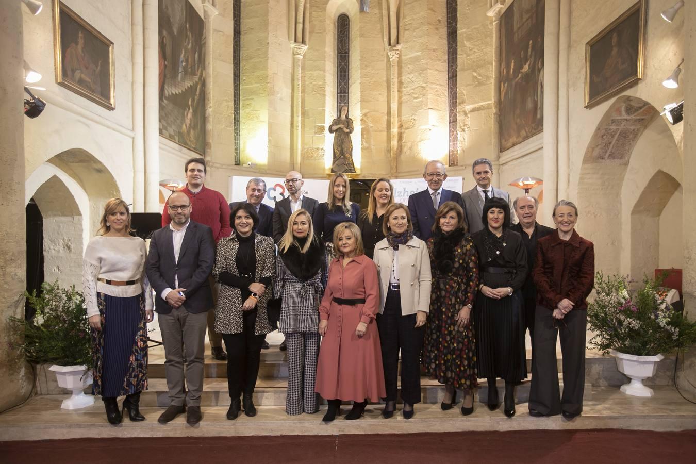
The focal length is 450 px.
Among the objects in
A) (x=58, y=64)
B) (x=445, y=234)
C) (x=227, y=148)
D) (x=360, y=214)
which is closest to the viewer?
(x=445, y=234)

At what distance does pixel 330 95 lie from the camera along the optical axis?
13.7m

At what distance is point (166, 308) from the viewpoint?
3260mm

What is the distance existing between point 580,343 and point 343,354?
5.75 feet

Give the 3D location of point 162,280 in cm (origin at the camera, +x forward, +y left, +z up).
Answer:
(326, 135, -35)

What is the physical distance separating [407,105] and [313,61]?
3.19m

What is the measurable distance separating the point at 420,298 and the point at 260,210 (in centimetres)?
178

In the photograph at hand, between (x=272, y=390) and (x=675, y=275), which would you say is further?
(x=675, y=275)

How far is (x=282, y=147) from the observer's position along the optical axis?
12.8 m

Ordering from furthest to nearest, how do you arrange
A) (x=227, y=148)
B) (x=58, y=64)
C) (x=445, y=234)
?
(x=227, y=148), (x=58, y=64), (x=445, y=234)

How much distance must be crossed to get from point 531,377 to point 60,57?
21.7 ft

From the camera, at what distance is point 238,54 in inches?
496

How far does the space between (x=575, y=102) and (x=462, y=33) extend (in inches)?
215

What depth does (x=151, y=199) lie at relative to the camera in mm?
7973

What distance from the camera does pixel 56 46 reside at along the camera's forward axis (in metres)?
5.67

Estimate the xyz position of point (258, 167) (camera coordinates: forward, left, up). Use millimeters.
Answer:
(12383, 2477, 1792)

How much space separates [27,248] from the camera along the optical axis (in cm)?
745

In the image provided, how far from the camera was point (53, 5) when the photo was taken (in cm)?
565

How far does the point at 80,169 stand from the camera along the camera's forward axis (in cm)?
702

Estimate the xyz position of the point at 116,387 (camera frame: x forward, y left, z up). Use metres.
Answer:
(3.24, 1.68, -1.13)

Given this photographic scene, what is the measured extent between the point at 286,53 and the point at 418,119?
4.34 meters

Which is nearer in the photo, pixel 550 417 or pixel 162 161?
pixel 550 417

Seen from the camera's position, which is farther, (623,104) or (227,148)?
(227,148)
